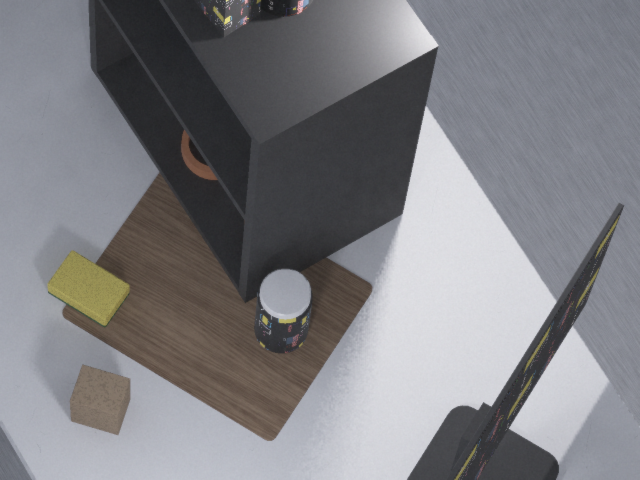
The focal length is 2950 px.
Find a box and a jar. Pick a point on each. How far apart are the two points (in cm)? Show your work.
Box: pixel (100, 399), depth ≈ 388.6 cm
Jar: pixel (283, 311), depth ≈ 388.4 cm
Gap across the image ≈ 26.8 cm
Depth gap = 388.6 - 388.4 = 0.2 cm
Distance = √(gap across the image² + depth gap²) = √(26.8² + 0.2²) = 26.8 cm
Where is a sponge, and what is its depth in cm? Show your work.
Pixel: (88, 288)
Opposite edges: (57, 269), (119, 307)
Size in the image = √((119 - 57)² + (307 - 269)²) = 73 px
True size ≈ 10.0 cm
Distance = focal length × true size / size in the image = 2950 × 10.0 / 73 = 404.1 cm
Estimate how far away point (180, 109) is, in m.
3.841
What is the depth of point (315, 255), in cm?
403.7
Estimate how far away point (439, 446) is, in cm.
396.8
